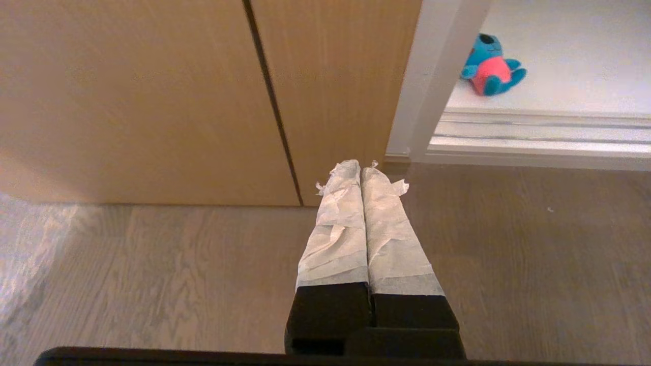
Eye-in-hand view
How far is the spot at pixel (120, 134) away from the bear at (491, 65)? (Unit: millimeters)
718 mm.
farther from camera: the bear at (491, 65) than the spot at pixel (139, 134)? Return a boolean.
True
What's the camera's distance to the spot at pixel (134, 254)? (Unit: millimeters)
703 mm.
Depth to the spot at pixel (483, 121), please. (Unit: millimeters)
739 mm.
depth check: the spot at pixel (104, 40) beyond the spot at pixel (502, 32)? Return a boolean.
False
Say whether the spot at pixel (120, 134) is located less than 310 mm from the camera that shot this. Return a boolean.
False
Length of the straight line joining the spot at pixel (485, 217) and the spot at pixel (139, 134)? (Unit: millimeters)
679 mm.
